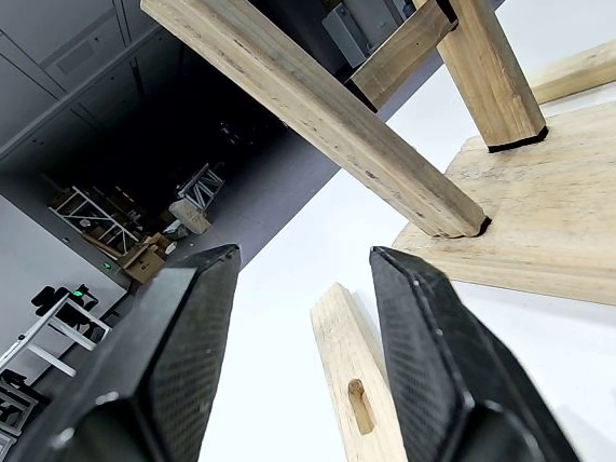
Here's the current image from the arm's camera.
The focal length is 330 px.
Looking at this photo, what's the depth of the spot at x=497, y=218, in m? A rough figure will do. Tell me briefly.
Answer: The distance from the camera to the spot at x=497, y=218 is 0.20 m.
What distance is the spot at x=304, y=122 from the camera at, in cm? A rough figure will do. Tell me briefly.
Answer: The distance from the camera to the spot at x=304, y=122 is 17 cm.
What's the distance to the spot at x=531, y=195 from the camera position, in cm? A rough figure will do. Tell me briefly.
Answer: The spot at x=531, y=195 lies at roughly 19 cm from the camera.
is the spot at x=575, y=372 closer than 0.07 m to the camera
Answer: No.
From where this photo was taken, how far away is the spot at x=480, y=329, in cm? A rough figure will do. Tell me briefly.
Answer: The depth of the spot at x=480, y=329 is 6 cm.
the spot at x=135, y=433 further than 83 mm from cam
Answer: No.
